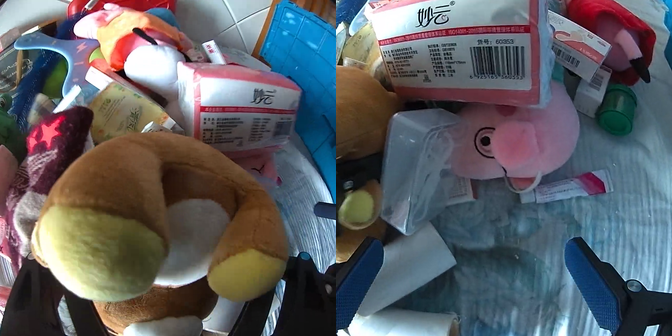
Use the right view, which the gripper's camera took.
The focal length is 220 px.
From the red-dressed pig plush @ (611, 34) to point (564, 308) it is 11 inches.
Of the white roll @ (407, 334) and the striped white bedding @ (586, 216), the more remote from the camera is the striped white bedding.
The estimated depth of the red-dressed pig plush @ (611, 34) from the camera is 7 inches.
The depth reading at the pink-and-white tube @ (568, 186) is 8 inches.
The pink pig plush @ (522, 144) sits 6 inches from the camera.
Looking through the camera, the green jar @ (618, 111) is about 8 inches away.
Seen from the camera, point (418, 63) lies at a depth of 5 inches.
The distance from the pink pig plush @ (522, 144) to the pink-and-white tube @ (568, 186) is 3 inches.
